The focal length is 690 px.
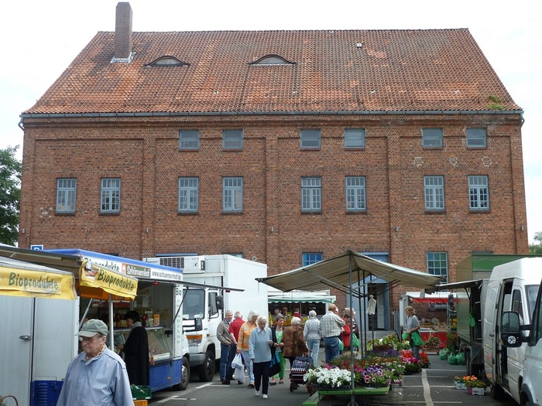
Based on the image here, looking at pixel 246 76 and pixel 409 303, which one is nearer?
pixel 409 303

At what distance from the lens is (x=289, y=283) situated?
1412 centimetres

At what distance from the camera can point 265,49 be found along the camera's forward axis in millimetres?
37906

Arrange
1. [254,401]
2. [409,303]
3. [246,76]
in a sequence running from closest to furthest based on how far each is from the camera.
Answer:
[254,401] < [409,303] < [246,76]

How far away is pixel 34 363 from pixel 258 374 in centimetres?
530

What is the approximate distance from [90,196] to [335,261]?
22.0m

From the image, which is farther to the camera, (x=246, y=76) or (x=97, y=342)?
(x=246, y=76)

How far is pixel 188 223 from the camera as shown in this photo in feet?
105

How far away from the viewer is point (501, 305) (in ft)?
40.0

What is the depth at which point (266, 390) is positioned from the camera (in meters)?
14.3

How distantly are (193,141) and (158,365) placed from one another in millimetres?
19966

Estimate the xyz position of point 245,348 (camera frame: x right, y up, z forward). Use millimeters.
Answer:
(-600, -3471, 16469)

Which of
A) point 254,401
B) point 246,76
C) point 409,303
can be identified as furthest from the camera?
point 246,76

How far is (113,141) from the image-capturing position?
32.6 metres

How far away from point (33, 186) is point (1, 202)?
1490 centimetres

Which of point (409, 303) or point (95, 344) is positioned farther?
point (409, 303)

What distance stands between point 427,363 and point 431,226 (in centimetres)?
1191

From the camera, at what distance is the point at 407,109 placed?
32188mm

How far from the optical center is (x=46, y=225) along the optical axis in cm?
3209

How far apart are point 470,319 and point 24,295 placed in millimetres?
12821

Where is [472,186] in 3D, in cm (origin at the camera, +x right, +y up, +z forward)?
(929, 75, 3181)

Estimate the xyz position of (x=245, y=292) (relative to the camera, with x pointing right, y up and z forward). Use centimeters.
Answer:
(-79, -273, 2098)

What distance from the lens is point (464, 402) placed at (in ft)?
43.9
